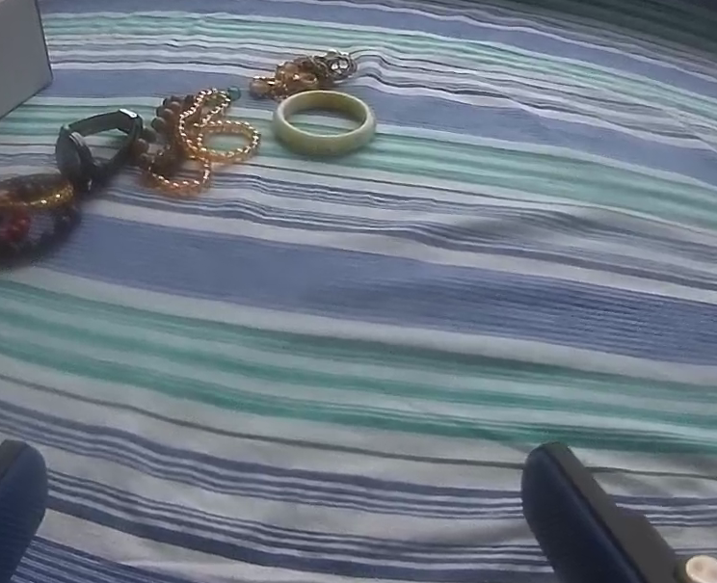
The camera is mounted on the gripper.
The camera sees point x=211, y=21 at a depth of fifty-eight centimetres.
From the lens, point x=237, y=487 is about twenty-four centimetres away.
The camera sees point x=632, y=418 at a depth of twenty-nine centimetres.
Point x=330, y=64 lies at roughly fifty centimetres from the camera.
